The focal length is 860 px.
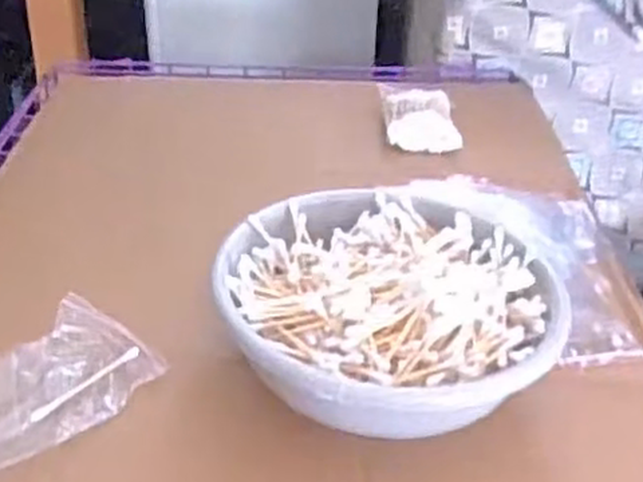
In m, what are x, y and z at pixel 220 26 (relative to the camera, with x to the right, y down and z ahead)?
(-0.146, -0.310, 1.232)

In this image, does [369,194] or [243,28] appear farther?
[243,28]

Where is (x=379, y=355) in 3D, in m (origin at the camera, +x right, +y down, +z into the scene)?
(0.030, 0.058, 0.437)

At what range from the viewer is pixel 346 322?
0.448m

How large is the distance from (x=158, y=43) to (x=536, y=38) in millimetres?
567

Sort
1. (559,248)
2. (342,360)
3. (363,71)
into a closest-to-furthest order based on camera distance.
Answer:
1. (342,360)
2. (559,248)
3. (363,71)

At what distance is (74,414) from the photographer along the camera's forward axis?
0.450m

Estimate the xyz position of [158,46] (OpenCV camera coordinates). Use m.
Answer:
(-0.234, -0.280, 1.227)

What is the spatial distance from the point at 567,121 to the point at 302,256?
1.803 feet

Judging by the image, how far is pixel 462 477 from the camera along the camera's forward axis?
0.497m

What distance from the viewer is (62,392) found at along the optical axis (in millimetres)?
463

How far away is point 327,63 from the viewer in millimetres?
1264

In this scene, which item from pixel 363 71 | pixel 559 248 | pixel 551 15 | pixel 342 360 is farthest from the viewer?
pixel 363 71

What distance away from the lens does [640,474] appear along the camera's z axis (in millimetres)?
469

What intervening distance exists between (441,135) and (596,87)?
26.9 centimetres

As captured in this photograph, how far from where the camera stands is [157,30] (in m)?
1.220

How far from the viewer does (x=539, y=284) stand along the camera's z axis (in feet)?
1.575

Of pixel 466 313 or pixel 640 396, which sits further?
pixel 640 396

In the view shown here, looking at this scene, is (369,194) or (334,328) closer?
(334,328)

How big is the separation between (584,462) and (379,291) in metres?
0.152

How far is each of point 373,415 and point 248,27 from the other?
3.030ft

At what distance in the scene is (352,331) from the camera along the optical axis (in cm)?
44.3

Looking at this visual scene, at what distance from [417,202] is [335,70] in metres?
0.752
